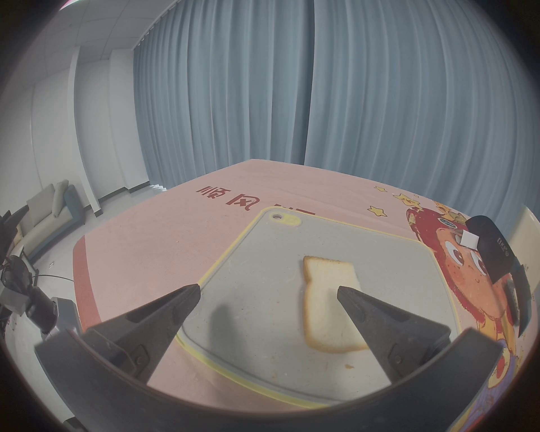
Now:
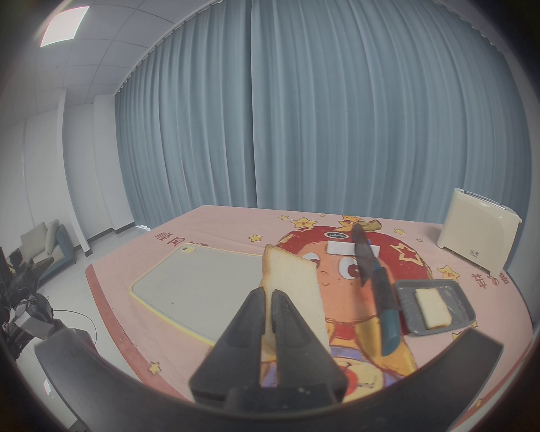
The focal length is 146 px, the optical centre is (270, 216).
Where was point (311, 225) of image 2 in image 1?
[418, 206]
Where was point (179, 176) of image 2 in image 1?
[205, 130]
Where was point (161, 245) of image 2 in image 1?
[216, 206]
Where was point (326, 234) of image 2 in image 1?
[439, 220]
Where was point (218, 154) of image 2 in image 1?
[259, 106]
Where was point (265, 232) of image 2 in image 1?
[380, 204]
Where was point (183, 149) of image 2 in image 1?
[214, 99]
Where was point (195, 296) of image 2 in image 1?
hidden
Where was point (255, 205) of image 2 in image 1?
hidden
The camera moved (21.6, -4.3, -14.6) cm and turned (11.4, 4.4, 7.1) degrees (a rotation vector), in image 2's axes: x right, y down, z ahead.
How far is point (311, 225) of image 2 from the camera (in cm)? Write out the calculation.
Match in image 1: (418, 206)
Lens distortion: too large to triangulate
Depth ≈ 43.8 cm
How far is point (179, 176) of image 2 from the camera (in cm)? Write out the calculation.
Match in image 1: (205, 130)
Lens distortion: too large to triangulate
Depth ≈ 143.7 cm
